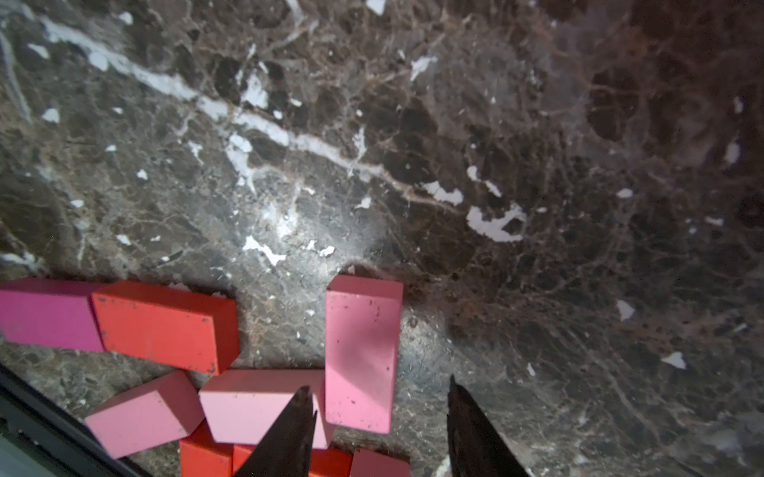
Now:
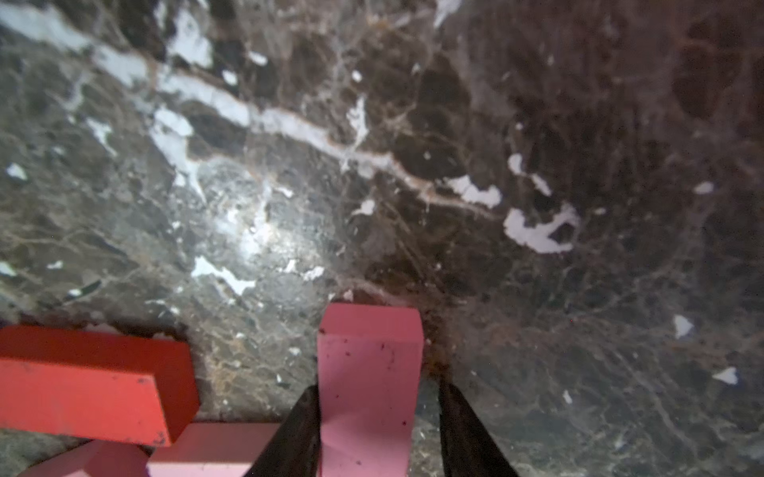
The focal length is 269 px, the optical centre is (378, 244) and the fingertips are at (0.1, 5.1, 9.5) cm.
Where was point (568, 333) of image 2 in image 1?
[526, 310]
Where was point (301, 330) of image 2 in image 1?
[316, 295]
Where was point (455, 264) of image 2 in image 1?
[430, 248]
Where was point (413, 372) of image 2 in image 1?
[394, 325]
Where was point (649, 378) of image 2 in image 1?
[602, 357]
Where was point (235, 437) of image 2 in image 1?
[263, 377]
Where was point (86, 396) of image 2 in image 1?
[168, 330]
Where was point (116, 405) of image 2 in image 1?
[186, 338]
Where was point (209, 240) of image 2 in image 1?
[257, 224]
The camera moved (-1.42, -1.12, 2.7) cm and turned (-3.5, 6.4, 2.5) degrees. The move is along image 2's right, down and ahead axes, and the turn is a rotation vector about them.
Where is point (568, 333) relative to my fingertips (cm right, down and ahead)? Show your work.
Match in image 1: (526, 310)
Lens distortion: small
With the camera's turn undone = (526, 310) rotated by (3.5, -6.4, -2.5) degrees = (490, 284)
Disparity in x = 490 - 568 = -78 px
Pixels from centre = 490 - 378 = 112 px
Depth = (focal length × move right - pixels from centre × move ahead) / disparity = (269 × (-1.42) - 112 × 2.7) / (-78) = (-381.98 - 302.4) / (-78) = -684.38 / (-78) = 8.8 cm
Right of the camera ≈ 6.2 cm
Down from the camera ≈ 2.7 cm
From the fingertips = (right, down, depth) - fingertips = (6.2, 2.7, 8.8) - (0.1, 5.1, 9.5) = (6.1, -2.4, -0.7) cm
Between the fingers? no
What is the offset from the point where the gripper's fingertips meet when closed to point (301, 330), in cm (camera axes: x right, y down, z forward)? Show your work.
Match in image 1: (316, 295)
Lens distortion: small
With the camera's turn undone = (316, 295) rotated by (3.5, -6.4, -2.5) degrees = (286, 283)
Disparity in y = 283 - 330 = -47 px
Pixels from centre = 283 - 244 = 39 px
Depth = (focal length × move down - pixels from centre × move ahead) / disparity = (269 × (-1.12) - 39 × 2.7) / (-47) = (-301.28 - 105.3) / (-47) = -406.58 / (-47) = 8.7 cm
Right of the camera ≈ -2.5 cm
Down from the camera ≈ 2.6 cm
From the fingertips = (right, down, depth) - fingertips = (-2.5, 2.6, 8.7) - (0.1, 5.1, 9.5) = (-2.6, -2.5, -0.8) cm
Between the fingers? no
